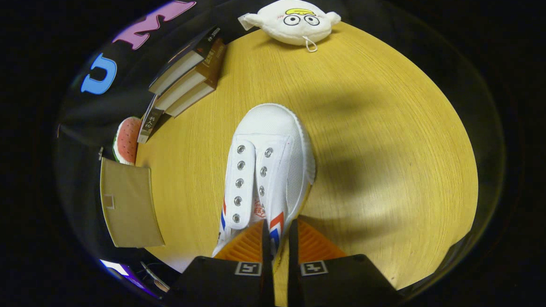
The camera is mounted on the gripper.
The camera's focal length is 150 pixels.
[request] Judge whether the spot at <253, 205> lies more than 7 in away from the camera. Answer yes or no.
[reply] No
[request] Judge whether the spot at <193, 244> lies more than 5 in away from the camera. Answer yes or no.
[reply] Yes
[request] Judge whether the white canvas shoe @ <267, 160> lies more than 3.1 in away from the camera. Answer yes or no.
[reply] Yes
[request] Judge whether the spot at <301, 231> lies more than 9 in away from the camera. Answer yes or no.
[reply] No
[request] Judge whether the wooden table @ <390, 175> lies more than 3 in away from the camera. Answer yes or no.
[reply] Yes
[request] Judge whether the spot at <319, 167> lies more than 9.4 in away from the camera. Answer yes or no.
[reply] No
